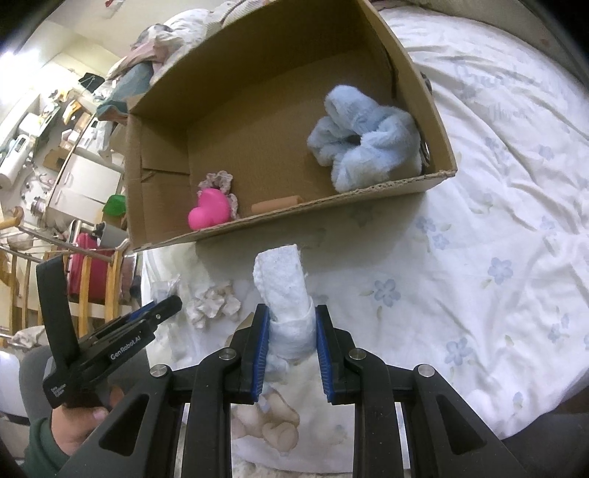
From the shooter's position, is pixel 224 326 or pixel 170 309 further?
pixel 224 326

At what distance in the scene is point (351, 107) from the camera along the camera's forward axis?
128 millimetres

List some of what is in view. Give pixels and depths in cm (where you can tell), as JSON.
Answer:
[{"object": "white floral duvet", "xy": [497, 220]}, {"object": "tan stick", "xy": [274, 204]}, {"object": "rolled white fluffy cloth", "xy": [283, 287], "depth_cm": 11.2}]

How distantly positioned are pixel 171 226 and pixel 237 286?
117 mm

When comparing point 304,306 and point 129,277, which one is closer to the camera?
point 304,306

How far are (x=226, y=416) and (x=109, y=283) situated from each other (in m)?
1.66

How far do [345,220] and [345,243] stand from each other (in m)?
0.02

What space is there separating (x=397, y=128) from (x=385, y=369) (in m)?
0.13

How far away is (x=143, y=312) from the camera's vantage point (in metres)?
0.19

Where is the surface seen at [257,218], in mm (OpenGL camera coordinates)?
(-22, 23, -144)

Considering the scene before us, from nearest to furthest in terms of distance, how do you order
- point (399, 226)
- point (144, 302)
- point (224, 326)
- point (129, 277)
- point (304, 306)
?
1. point (304, 306)
2. point (399, 226)
3. point (224, 326)
4. point (144, 302)
5. point (129, 277)

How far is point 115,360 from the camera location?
115 millimetres

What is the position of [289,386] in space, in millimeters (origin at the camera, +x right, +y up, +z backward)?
(-2, -119, -178)

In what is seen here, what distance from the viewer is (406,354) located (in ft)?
0.48

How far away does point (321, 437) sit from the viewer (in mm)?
152

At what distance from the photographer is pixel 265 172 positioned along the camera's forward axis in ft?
0.76

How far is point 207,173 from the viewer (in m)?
0.27

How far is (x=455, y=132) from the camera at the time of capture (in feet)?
0.53
